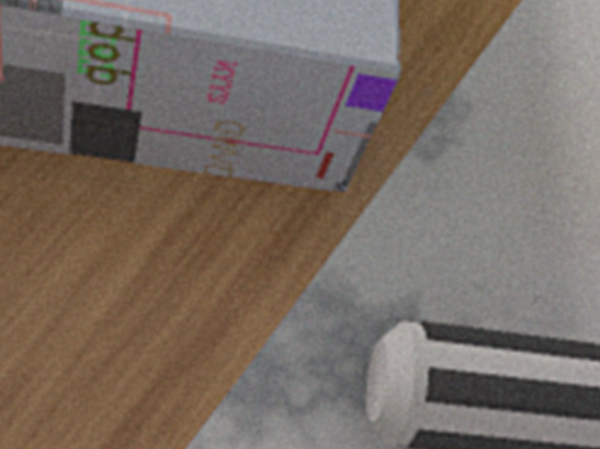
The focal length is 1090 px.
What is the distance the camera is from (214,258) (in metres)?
0.175

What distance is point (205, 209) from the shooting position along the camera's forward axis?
17.9 centimetres

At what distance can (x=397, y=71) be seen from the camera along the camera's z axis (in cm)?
15.8

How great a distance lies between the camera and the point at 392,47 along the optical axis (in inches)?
6.27

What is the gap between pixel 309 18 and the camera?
159 millimetres

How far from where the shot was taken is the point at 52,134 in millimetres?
173

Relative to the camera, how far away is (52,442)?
0.507 ft

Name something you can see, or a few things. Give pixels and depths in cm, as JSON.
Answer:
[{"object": "screwdriver", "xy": [525, 396], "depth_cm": 15.1}]

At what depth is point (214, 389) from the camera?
0.536 ft
